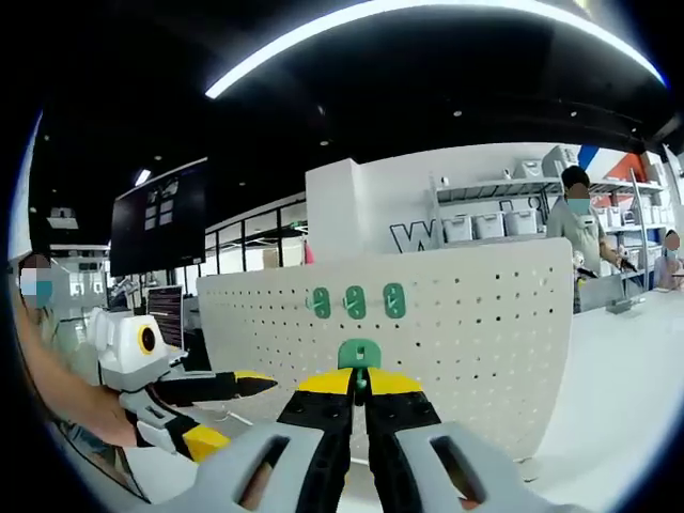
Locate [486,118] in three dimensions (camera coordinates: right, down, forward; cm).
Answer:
(154.8, -168.1, 190.4)

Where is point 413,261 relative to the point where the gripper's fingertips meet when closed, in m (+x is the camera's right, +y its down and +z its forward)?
(0.060, -0.056, 0.140)

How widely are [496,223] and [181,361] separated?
2449 mm

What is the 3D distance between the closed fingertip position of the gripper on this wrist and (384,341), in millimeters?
164

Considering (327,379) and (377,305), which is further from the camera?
(377,305)

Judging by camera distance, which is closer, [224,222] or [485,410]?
[485,410]

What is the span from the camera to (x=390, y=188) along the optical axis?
280.6 cm

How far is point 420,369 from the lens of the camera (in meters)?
0.263

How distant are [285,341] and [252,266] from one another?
4.501 meters

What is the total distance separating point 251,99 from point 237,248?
11.483ft

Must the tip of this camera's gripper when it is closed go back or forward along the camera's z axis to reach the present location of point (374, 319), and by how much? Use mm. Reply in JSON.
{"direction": "forward", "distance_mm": 159}

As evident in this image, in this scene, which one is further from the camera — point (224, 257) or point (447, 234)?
point (224, 257)

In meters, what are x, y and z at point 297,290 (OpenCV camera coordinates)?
(-0.084, 0.042, 0.331)

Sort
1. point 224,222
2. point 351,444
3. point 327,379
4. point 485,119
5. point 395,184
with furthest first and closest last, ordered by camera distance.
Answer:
point 224,222 > point 395,184 > point 485,119 > point 351,444 > point 327,379

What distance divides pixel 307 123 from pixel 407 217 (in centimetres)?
166.5

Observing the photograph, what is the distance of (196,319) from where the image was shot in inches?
93.21

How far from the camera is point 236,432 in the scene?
1.195ft

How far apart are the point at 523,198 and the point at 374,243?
6.762ft

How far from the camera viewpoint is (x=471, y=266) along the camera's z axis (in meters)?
0.241

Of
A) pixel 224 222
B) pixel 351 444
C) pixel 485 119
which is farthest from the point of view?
pixel 224 222

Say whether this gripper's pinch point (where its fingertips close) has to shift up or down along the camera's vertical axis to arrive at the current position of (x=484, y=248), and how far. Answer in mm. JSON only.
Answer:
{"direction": "up", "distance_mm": 72}

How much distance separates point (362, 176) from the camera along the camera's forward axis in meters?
2.958

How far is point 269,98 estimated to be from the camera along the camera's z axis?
67.92 inches

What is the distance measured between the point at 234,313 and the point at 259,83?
2187mm

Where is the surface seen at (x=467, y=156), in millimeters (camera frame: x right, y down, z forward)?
(1445, -1344, 2395)

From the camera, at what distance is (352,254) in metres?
2.757

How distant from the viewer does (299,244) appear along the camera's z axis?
394.1 cm
